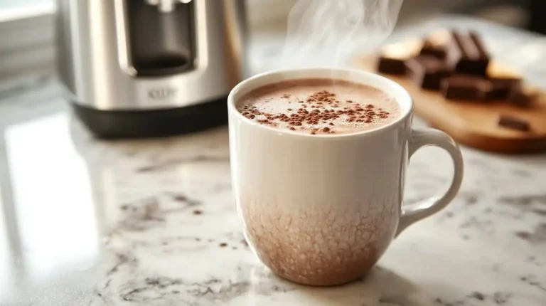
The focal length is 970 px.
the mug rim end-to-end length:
95 mm
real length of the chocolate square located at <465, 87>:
34 mm
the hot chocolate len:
86 mm
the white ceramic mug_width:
114 mm
